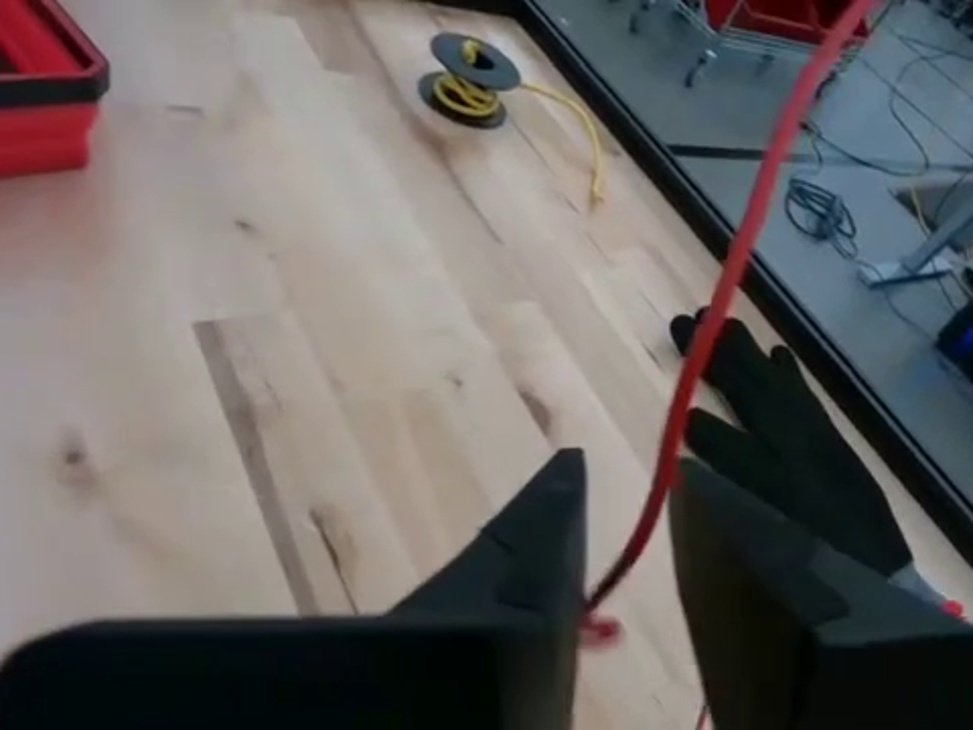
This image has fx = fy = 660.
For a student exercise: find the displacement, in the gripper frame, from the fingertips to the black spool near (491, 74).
left 67 mm, up 88 mm and forward 415 mm
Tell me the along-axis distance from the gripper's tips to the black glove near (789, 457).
about 227 mm
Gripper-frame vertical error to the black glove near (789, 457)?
down 118 mm
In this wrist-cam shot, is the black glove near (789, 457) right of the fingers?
yes
